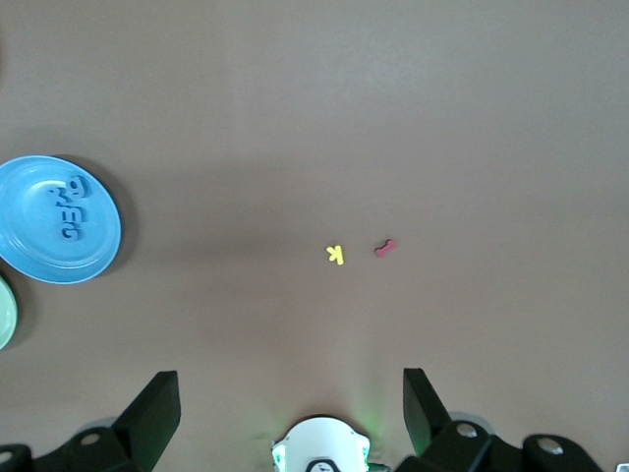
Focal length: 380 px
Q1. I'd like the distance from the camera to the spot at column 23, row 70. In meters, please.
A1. 0.516 meters.

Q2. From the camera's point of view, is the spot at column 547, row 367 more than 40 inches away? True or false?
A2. False.

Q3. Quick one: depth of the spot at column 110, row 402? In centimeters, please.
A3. 70.1 centimeters.

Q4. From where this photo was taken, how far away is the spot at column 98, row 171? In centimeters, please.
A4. 56.4 centimeters.

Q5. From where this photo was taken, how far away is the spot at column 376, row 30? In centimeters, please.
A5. 52.0 centimeters.

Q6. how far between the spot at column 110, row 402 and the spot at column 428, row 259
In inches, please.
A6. 25.0 inches.

